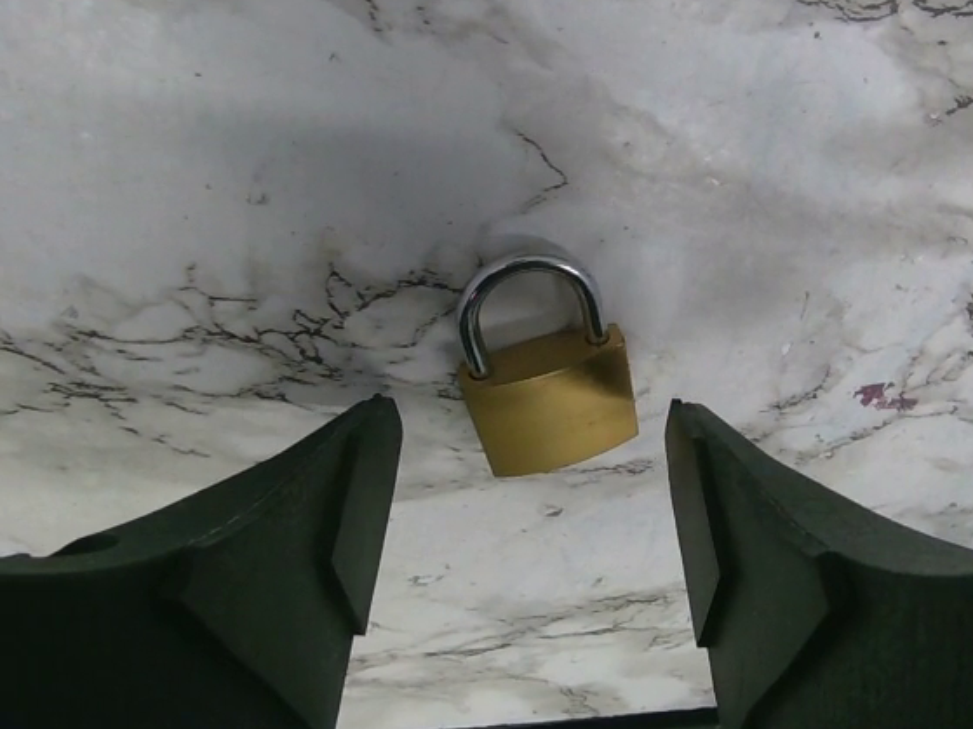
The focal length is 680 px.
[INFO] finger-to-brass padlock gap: 0.6 cm
